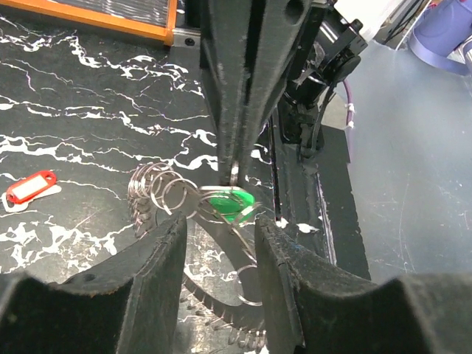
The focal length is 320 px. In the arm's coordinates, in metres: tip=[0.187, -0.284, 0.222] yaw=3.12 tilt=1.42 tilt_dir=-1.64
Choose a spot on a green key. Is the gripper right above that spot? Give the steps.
Green key: pixel (230, 203)
Spot straight below the gripper: (159, 297)
Offset right in the picture ~ 0.006 m
Offset up in the picture ~ 0.010 m
Picture right, in the arm's axes = (cos(yaw), sin(yaw)) = (cos(3.12), sin(3.12)) = (-1.000, 0.022)
Picture up, in the arm's axes = (-sin(yaw), cos(yaw)) = (-0.022, -1.000)
Move = offset right * picture right + offset up * picture up = 0.006 * (-1.000, 0.022) + 0.010 * (-0.022, -1.000) = (-0.006, -0.010) m
New position = tip + move = (0.187, -0.284) + (-0.006, -0.010) = (0.181, -0.294) m
Distance to move = sqrt((-0.006)**2 + (-0.010)**2) = 0.012 m
Lined up (within 0.02 m)? 0.012 < 0.02, so yes
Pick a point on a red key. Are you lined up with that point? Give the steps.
Red key: pixel (29, 186)
Spot straight below the gripper: (159, 297)
Offset right in the picture ~ -0.145 m
Offset up in the picture ~ 0.098 m
Picture right, in the arm's axes = (cos(yaw), sin(yaw)) = (cos(3.12), sin(3.12)) = (-1.000, 0.022)
Picture up, in the arm's axes = (-sin(yaw), cos(yaw)) = (-0.022, -1.000)
Move = offset right * picture right + offset up * picture up = -0.145 * (-1.000, 0.022) + 0.098 * (-0.022, -1.000) = (0.143, -0.101) m
New position = tip + move = (0.187, -0.284) + (0.143, -0.101) = (0.330, -0.385) m
Distance to move = sqrt(0.143**2 + (-0.101)**2) = 0.175 m
Lined up (within 0.02 m)? 0.175 >= 0.02, so no
